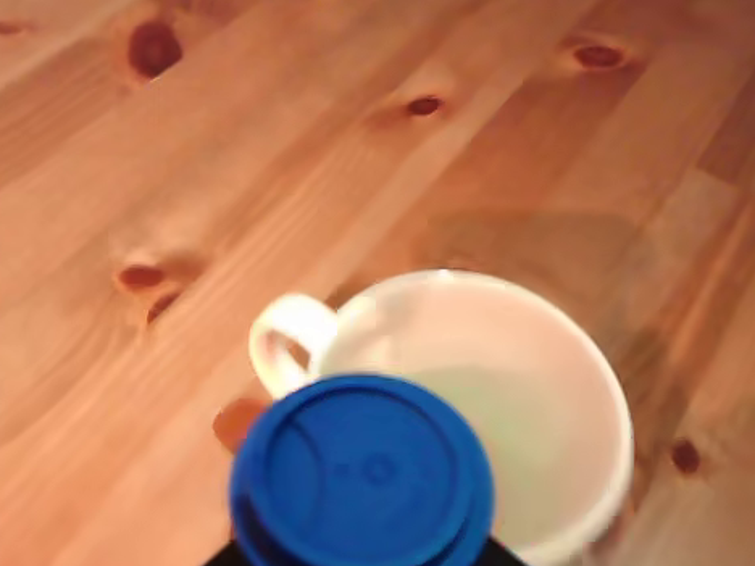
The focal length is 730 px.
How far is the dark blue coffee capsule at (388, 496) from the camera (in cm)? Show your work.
Real size ~ 3.4 cm
Edges: (229, 496), (492, 496)
Size in the image = 492 - 229 = 263 px
Distance = focal length * real size / size in the image = 730 * 3.4 / 263 = 9.4 cm
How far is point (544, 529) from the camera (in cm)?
18.1
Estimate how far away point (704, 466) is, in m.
0.271
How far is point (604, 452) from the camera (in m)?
0.184
